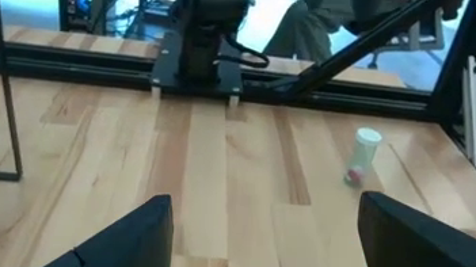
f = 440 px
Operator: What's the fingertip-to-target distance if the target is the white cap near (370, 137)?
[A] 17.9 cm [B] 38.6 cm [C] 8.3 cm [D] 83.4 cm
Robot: B
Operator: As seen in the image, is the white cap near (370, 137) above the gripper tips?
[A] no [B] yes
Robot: B
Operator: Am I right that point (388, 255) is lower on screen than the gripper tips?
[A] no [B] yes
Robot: B
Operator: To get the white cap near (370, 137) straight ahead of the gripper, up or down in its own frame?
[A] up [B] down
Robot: B
